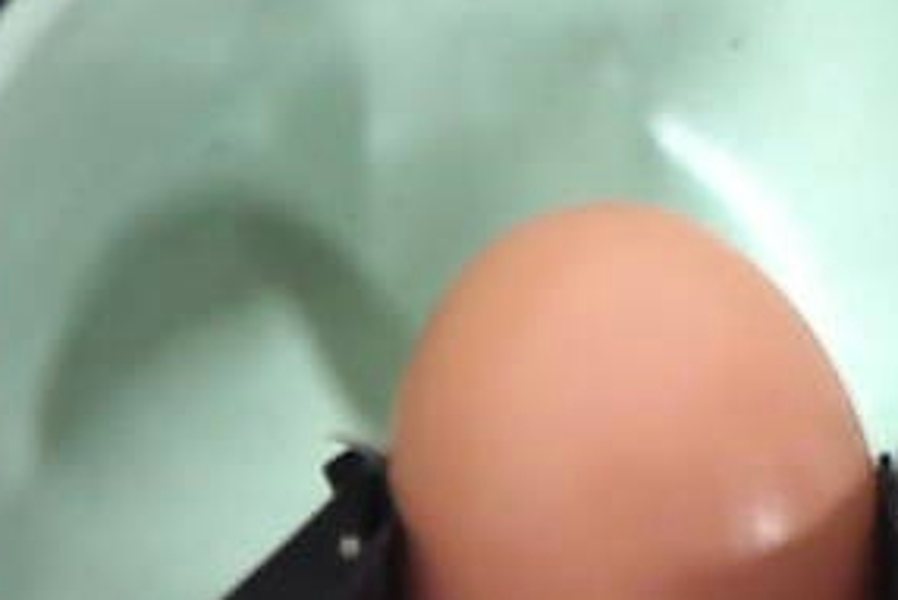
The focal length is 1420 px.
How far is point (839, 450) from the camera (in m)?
0.115
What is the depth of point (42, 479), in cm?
13.2
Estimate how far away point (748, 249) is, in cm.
17.2
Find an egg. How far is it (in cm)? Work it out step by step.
Location: (635, 494)
Opposite edges: (404, 557), (875, 548)
Apparent size = √((875 - 404)² + (557 - 548)²) = 471 px
Real size ≈ 3.7 cm
Distance from the camera = focal length × real size / apparent size = 1420 × 3.7 / 471 = 11.2 cm
